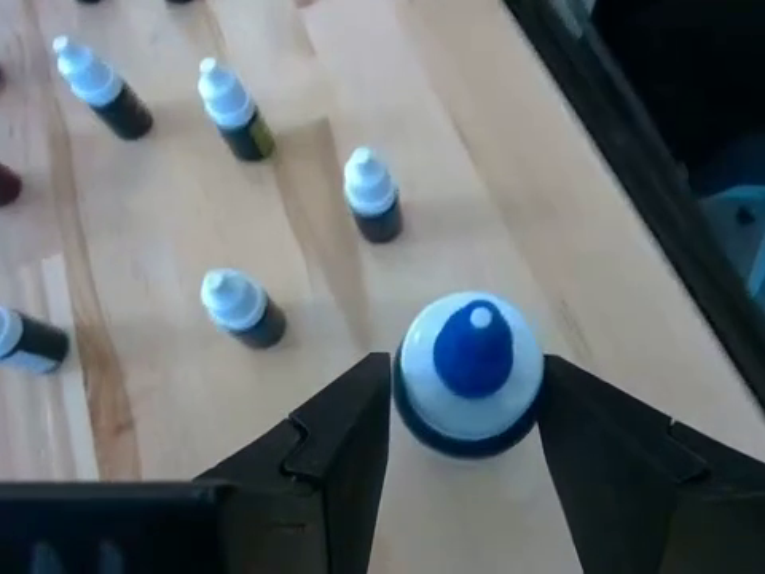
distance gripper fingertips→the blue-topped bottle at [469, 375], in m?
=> 0.018 m
